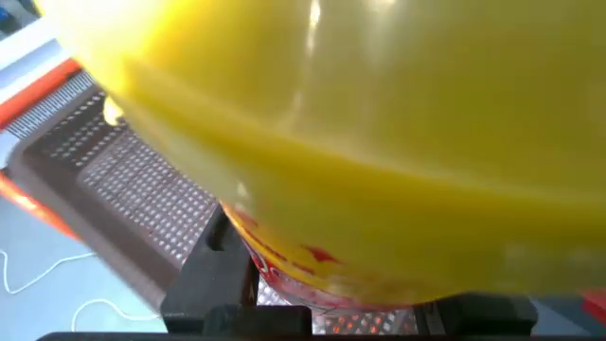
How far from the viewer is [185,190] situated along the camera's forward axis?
429 mm

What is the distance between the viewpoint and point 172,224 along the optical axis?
1.333ft

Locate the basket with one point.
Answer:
(123,180)

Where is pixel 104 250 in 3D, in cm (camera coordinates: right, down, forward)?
(-22.1, 8.4, 34.2)

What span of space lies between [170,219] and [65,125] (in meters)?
0.18

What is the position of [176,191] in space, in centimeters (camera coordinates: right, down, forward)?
(-17.5, 2.4, 42.7)

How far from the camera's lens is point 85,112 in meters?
0.41

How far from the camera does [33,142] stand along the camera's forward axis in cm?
37.9

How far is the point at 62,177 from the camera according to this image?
39.6 cm

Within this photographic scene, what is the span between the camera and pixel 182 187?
17.03 inches

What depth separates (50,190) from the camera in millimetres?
363

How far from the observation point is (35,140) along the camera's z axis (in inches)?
15.00
